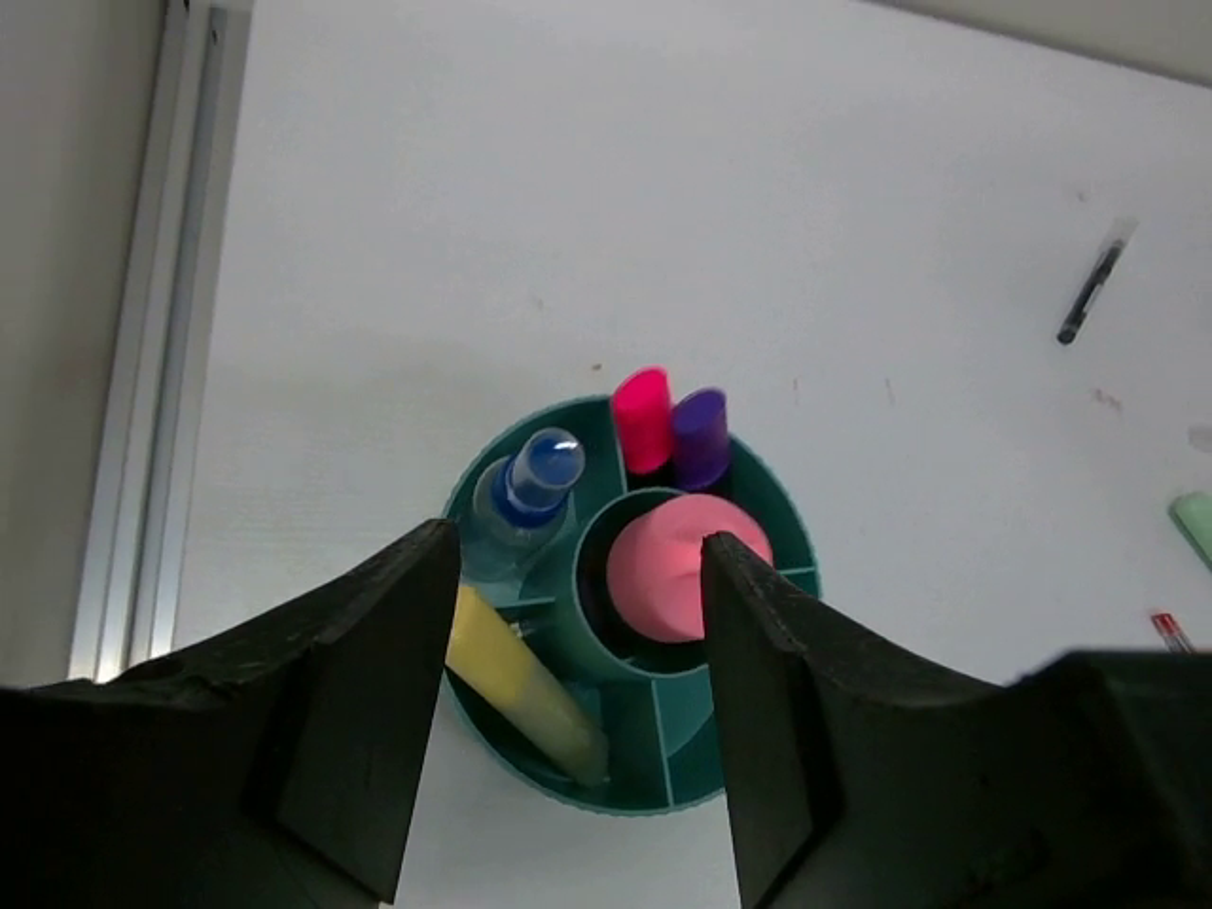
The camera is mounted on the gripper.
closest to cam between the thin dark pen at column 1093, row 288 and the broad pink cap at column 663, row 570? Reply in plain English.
The closer one is the broad pink cap.
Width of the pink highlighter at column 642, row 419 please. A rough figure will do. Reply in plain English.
2 centimeters wide.
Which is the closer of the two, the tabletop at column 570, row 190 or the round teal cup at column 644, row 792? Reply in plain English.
The round teal cup is nearer the lens.
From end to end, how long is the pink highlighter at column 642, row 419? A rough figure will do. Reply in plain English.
I'd put the pink highlighter at column 642, row 419 at 4 centimeters.
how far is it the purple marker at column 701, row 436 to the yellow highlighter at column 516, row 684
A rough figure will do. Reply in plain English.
Looks like 11 centimeters.
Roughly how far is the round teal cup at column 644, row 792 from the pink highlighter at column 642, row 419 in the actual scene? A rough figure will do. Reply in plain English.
Roughly 13 centimeters.
